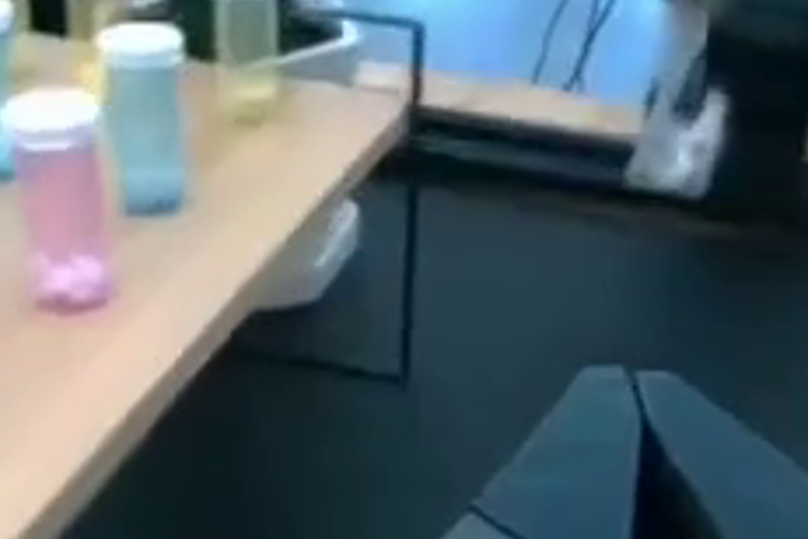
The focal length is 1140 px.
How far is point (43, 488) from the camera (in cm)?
27.0
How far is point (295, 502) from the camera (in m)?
0.48
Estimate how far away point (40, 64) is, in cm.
47.5
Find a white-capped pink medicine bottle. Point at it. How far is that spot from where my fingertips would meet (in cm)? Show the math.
Where the fingertips would meet: at (624, 439), depth ≈ 11.0 cm
White-capped pink medicine bottle: at (47, 120), depth ≈ 31.3 cm
Ahead = object depth - fingertip depth = 31.3 - 11.0 = 20.3 cm
Right of the fingertips ≈ -14.1 cm
Down from the fingertips ≈ -5.3 cm
Distance = √(ahead² + right² + down²) = √(20.3² + (-14.1)² + (-5.3)²) = 25.3 cm
